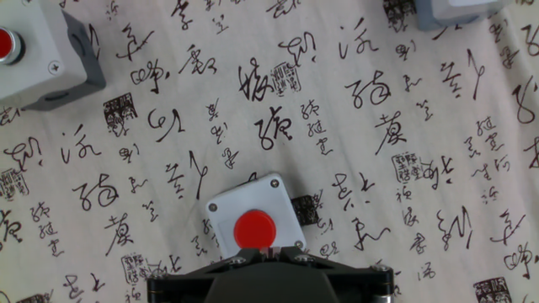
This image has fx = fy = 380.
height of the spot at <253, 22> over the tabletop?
~0 mm
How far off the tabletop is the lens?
~395 mm
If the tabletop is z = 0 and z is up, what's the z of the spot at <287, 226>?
~66 mm
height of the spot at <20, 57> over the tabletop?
~83 mm
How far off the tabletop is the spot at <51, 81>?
~75 mm
